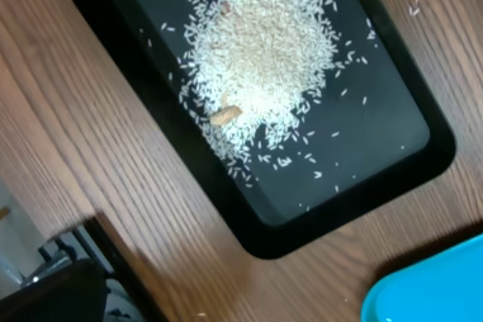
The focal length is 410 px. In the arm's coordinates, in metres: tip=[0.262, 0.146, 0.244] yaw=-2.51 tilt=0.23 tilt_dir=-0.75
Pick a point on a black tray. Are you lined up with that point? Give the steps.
Black tray: pixel (393, 147)
Going straight down, the gripper lands at: (316, 108)
Gap right in the picture ≈ 0.065 m
Gap up in the picture ≈ -0.031 m
Picture right, in the arm's axes = (cos(yaw), sin(yaw)) = (cos(-2.51), sin(-2.51)) = (-0.807, -0.590)
Picture up, in the arm's axes = (-sin(yaw), cos(yaw)) = (0.590, -0.807)
Move = gap right × picture right + gap up × picture up = 0.065 × (-0.807, -0.590) + (-0.031) × (0.590, -0.807) = (-0.071, -0.013) m
Goal = tip + move = (0.262, 0.146) + (-0.071, -0.013) = (0.191, 0.133) m
Length of the move = √((-0.071)² + (-0.013)²) = 0.072 m
Lined up (within 0.02 m)? 0.072 ≥ 0.02, so no
